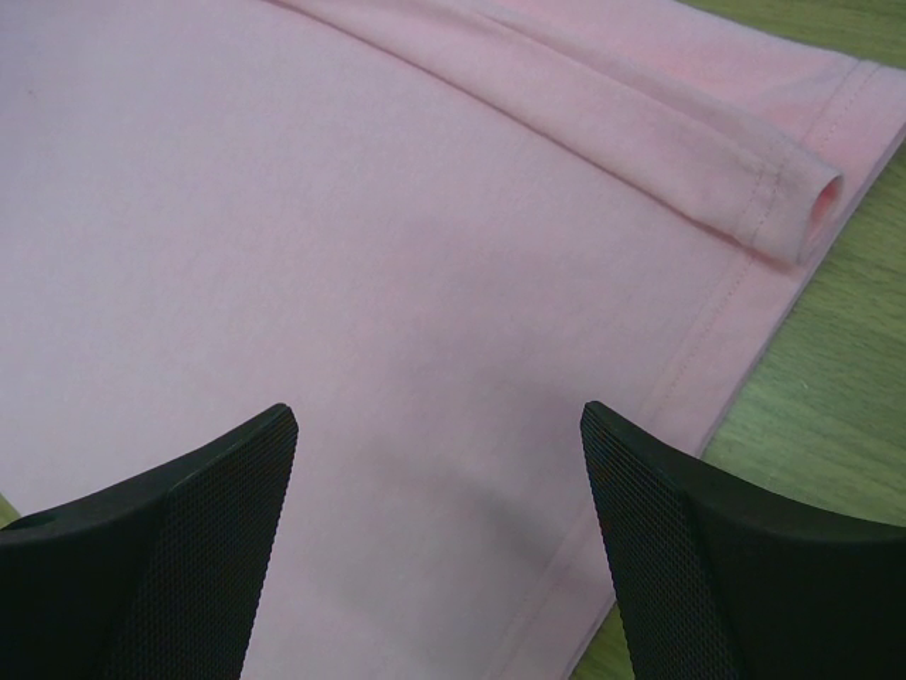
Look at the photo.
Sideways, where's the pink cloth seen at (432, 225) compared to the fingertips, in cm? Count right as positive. -0.4
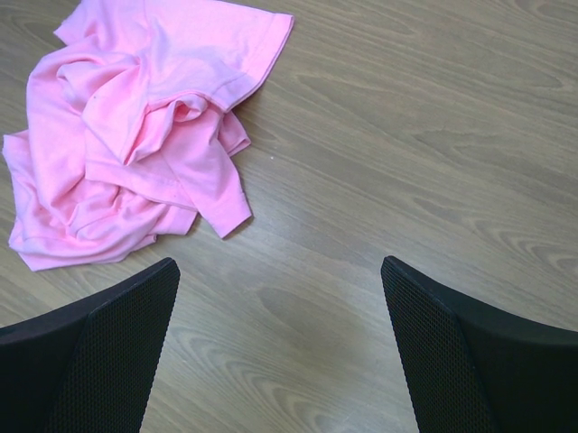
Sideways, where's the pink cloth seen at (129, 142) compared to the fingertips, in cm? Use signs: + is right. -13.3
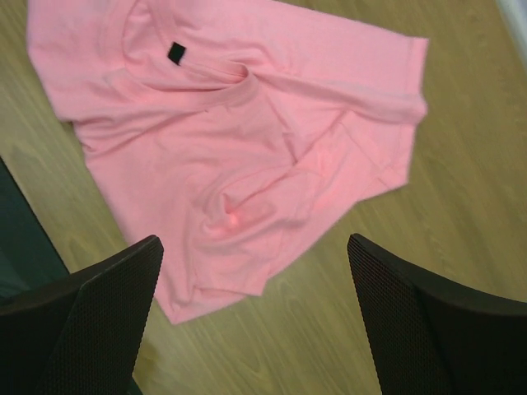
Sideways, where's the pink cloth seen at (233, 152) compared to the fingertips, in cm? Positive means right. -3.0
